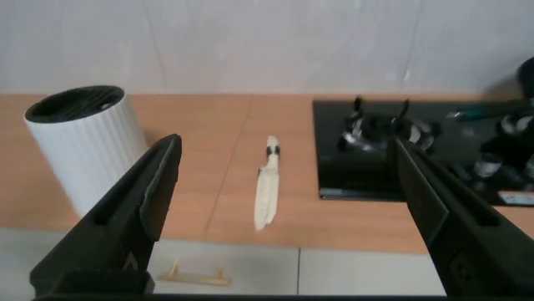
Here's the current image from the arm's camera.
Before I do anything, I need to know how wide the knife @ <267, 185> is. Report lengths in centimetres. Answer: 4.2 cm
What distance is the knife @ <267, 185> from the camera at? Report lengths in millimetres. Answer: 519 mm
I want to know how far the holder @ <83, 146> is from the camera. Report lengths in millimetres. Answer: 396 mm
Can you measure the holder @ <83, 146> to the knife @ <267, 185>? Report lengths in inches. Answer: 12.0 in
